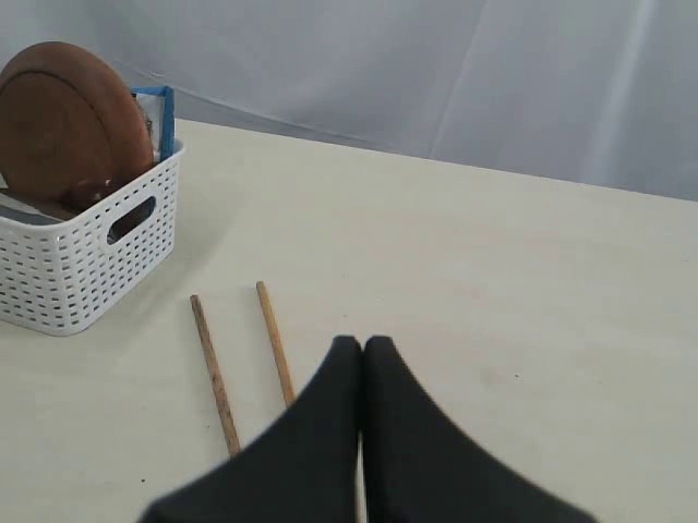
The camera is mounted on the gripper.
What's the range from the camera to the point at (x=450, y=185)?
The point at (x=450, y=185) sits about 636 millimetres away.
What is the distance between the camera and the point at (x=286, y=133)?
Maybe 1081 millimetres.
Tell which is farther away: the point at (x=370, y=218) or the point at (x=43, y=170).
The point at (x=370, y=218) is deeper.
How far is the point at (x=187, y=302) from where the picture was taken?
Somewhere near 401 millimetres.
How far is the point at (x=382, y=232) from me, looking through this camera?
I'd say 525 millimetres.
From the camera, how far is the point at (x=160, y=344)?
Depth: 362 millimetres.
